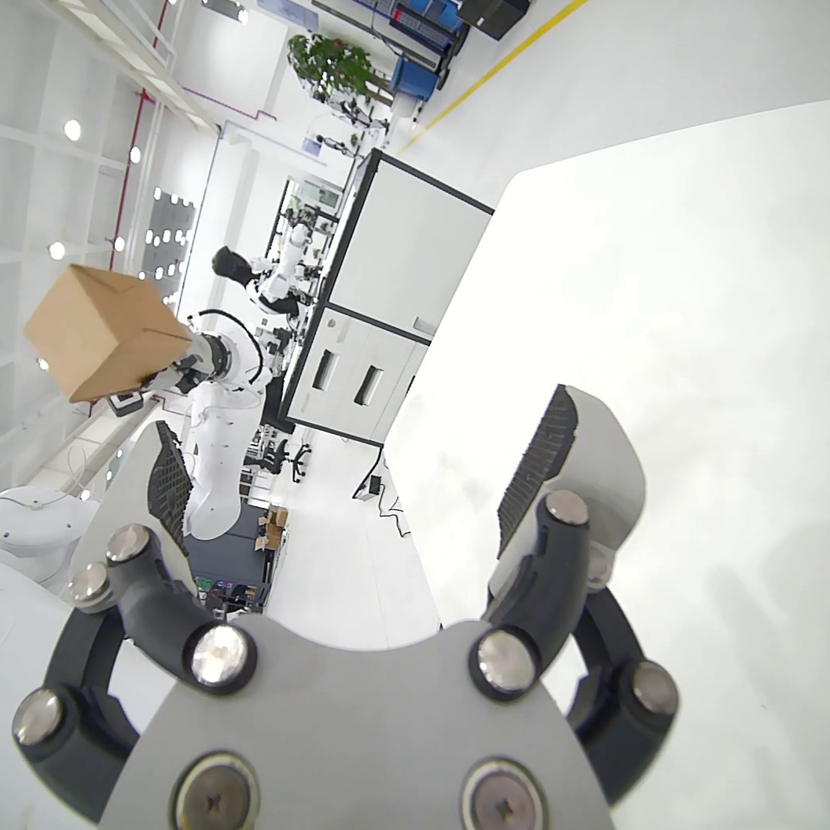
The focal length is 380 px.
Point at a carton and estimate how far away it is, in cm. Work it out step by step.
Location: (105, 329)
Edges: (62, 272), (139, 382)
Span in the image = √((139 − 62)² + (382 − 272)²) = 134 px
Actual span ≈ 10.6 cm
Distance from the camera = focal length × actual span / span in the image = 380 × 10.6 / 134 = 30.1 cm
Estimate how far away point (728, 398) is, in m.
0.247
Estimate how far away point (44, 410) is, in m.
4.573
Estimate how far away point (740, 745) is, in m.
0.175
